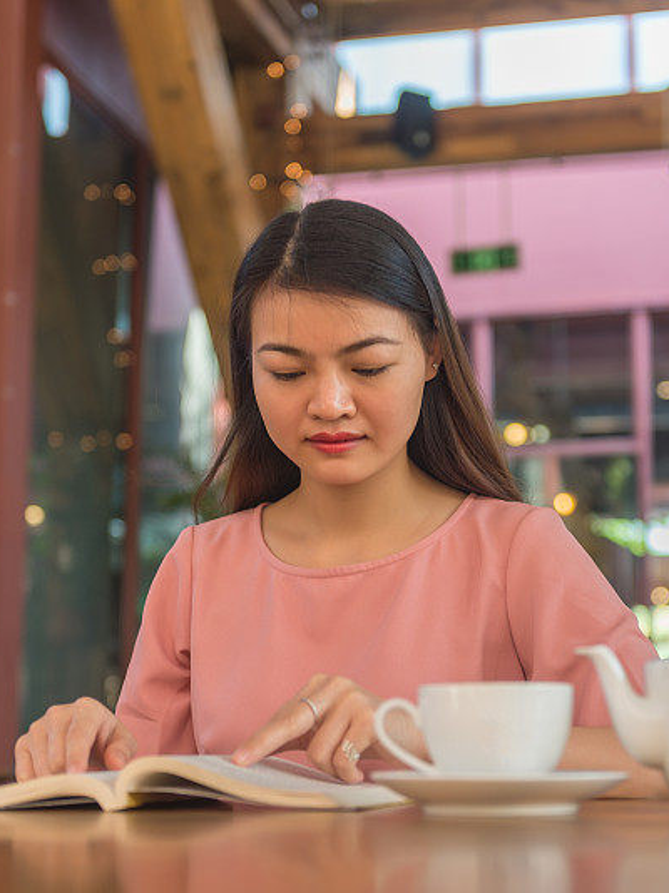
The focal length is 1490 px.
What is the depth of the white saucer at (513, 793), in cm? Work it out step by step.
Edge pixels: (374, 781), (623, 781)
True size ≈ 16.6 cm
Size in pixels = 623 − 374 = 249 px
Depth = focal length × true size / size in pixels = 1490 × 16.6 / 249 = 99.3 cm
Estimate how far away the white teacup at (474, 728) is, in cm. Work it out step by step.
Edge pixels: (374, 728), (570, 728)
True size ≈ 13.5 cm
Size in pixels = 570 − 374 = 196 px
Depth = focal length × true size / size in pixels = 1490 × 13.5 / 196 = 102.6 cm
